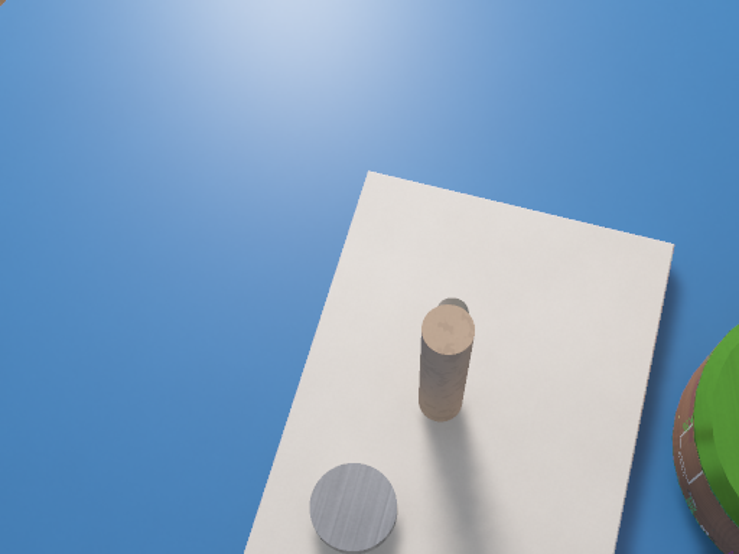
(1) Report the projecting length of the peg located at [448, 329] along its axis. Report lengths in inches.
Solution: 2.6
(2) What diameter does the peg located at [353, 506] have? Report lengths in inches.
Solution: 1.0
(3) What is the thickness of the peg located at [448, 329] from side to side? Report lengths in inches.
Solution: 0.5
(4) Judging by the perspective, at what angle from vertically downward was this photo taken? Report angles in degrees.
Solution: 23
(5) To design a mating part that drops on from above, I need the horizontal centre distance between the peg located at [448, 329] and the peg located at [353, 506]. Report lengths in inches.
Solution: 1.7
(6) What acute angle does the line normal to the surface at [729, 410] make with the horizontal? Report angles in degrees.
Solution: 90
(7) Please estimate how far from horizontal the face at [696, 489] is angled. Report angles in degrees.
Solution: 90
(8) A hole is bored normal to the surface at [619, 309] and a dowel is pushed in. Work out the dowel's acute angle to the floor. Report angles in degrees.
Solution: 90
